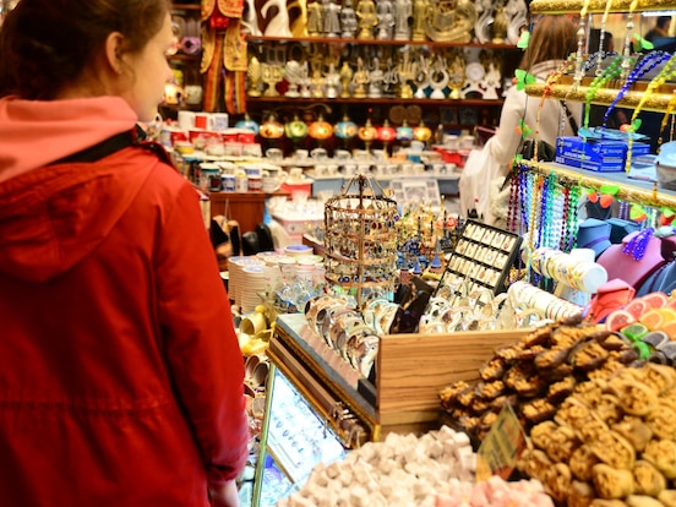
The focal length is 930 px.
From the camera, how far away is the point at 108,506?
156 cm

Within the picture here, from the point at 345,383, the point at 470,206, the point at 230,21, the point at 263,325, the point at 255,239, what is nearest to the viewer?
the point at 345,383

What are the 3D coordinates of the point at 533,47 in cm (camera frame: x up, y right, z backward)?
(88, 83, -397)

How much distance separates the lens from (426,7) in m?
7.53

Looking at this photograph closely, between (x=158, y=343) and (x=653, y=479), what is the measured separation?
0.80m

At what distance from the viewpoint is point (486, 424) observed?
1.67 meters

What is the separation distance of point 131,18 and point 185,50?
5.85 metres

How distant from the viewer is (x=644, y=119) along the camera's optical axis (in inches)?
128

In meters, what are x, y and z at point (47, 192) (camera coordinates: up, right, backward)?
(0.09, -0.45, -1.43)

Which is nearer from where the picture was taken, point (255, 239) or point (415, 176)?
point (255, 239)

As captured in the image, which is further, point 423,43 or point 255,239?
point 423,43

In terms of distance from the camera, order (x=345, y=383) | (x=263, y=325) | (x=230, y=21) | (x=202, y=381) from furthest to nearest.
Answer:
(x=230, y=21), (x=263, y=325), (x=345, y=383), (x=202, y=381)

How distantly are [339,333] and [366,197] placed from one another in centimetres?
71

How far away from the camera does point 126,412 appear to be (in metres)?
1.53

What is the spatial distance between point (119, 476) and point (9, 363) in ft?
0.86

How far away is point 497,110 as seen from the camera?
8.18 meters

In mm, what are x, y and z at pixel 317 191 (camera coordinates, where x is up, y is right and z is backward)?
(459, -150, -6917)

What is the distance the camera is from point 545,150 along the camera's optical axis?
298 centimetres

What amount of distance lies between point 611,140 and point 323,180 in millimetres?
4840

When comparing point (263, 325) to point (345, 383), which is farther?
point (263, 325)

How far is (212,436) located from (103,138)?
541mm

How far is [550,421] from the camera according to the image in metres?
1.55

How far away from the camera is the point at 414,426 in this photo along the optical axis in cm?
186
